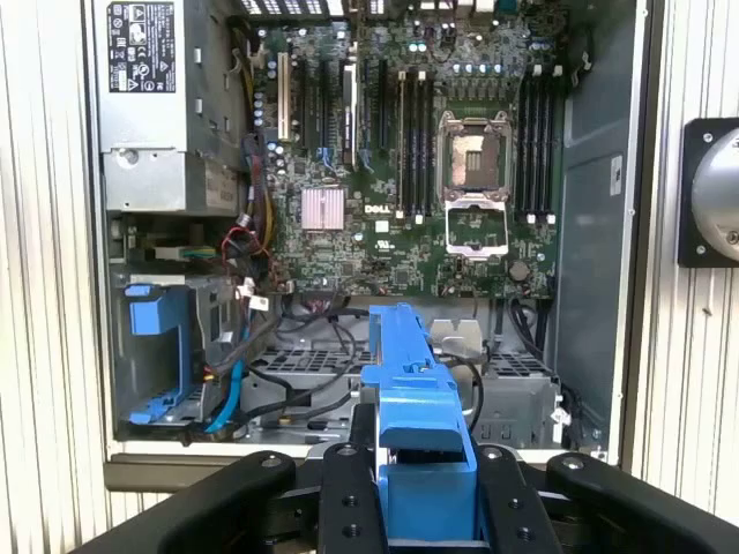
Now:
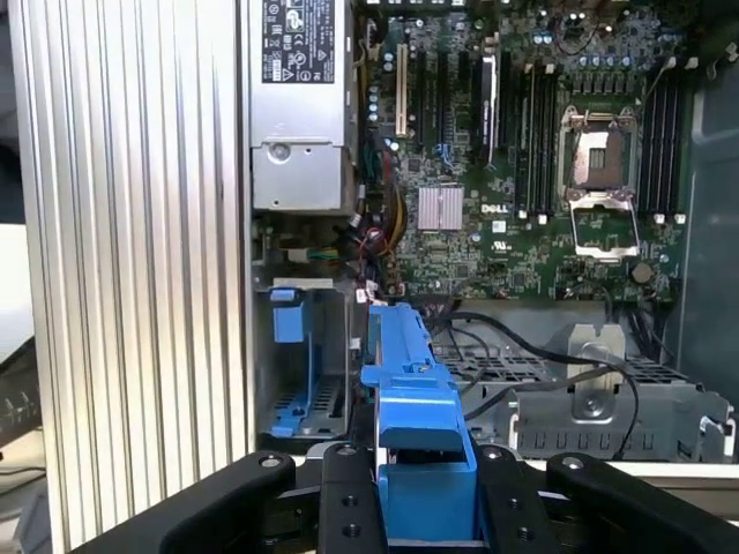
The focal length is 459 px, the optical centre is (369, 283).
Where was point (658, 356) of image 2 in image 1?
[542, 351]
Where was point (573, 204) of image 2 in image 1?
[448, 205]
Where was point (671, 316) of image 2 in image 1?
[551, 313]
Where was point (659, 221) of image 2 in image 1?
[531, 221]
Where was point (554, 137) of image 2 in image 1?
[432, 141]
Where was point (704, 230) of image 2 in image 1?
[575, 230]
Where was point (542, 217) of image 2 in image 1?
[418, 217]
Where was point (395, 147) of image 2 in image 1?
[280, 150]
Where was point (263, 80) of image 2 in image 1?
[110, 89]
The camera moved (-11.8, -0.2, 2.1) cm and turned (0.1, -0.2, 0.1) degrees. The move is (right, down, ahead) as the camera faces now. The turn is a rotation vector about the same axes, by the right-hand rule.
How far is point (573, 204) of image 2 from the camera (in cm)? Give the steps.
In image 1: (448, 205)
Lens distortion: small
Without the rotation = (448, 205) rotated by (-0.1, 0.2, -0.1) degrees = (449, 206)
Parallax in x = 449 - 573 = -124 px
Pixels from centre = 449 - 369 = 80 px
Depth = (focal length * move right - pixels from centre * move ahead) / parallax = (459 * (-11.8) - 80 * 2.1) / (-124) = (-5416.2 - 168) / (-124) = -5584.2 / (-124) = 45.0 cm
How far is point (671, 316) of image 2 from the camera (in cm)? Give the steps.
In image 1: (551, 313)
Lens distortion: small
Without the rotation = (551, 313) rotated by (-0.1, 0.2, -0.1) degrees = (553, 314)
Parallax in x = 553 - 671 = -118 px
Pixels from centre = 553 - 369 = 184 px
Depth = (focal length * move right - pixels from centre * move ahead) / parallax = (459 * (-11.8) - 184 * 2.1) / (-118) = (-5416.2 - 386.4) / (-118) = -5802.6 / (-118) = 49.2 cm
